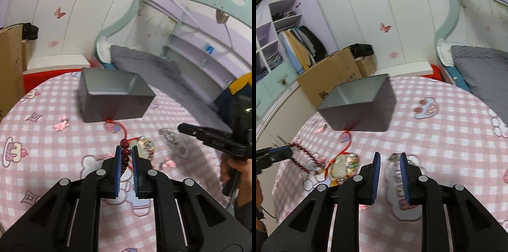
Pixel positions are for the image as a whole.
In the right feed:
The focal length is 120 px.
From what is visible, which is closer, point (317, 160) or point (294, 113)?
point (317, 160)

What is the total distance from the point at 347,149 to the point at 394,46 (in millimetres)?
1315

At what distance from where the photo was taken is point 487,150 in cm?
12.2

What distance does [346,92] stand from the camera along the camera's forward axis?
0.236 meters

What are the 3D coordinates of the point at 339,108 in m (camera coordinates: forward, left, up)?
(0.198, 0.074, 0.031)

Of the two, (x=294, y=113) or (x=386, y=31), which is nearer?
(x=294, y=113)

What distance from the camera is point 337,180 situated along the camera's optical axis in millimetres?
171

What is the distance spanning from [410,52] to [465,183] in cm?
138.7

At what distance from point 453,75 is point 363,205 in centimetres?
99.7

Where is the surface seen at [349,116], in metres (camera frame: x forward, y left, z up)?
(0.209, 0.058, 0.017)

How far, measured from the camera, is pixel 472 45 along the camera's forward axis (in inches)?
32.43

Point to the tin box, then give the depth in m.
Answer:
(358, 108), 0.186 m

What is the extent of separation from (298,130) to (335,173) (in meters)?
0.945

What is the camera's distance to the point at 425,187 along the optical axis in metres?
0.069

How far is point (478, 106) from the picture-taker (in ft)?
0.587

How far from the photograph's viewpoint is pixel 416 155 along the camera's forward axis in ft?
0.533

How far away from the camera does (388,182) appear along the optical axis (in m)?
0.150

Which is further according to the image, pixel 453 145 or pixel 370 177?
pixel 453 145
